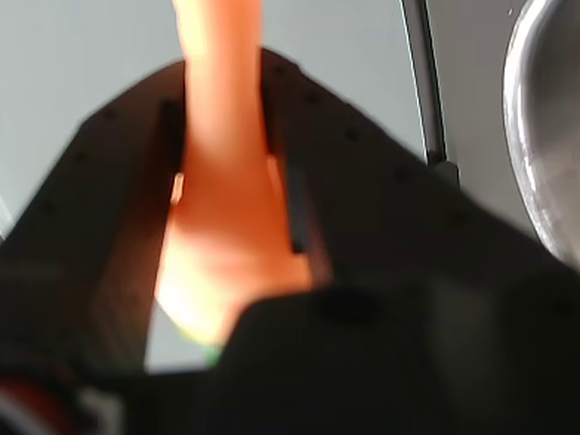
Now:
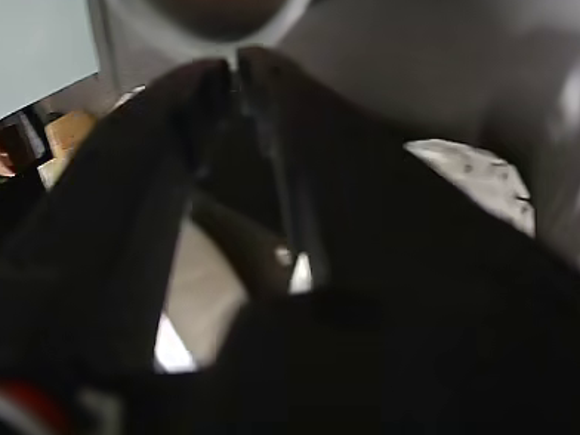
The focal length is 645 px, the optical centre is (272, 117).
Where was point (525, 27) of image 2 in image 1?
out of view
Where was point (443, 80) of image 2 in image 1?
out of view
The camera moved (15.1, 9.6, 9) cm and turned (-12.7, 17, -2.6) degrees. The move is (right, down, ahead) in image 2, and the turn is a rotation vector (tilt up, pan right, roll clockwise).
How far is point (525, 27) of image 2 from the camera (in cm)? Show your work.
In image 1: out of view, so can't triangulate
Depth by eye ≈ 22.1 cm
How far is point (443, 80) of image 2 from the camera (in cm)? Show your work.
In image 1: out of view, so can't triangulate
Depth by eye ≈ 26.9 cm
